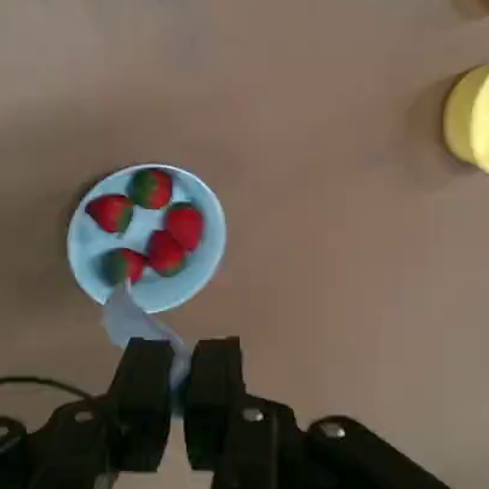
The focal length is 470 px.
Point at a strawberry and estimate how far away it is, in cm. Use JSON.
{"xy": [109, 210], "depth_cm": 34.6}
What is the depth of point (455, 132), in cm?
46.8
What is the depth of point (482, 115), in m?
0.50
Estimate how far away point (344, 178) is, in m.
0.46
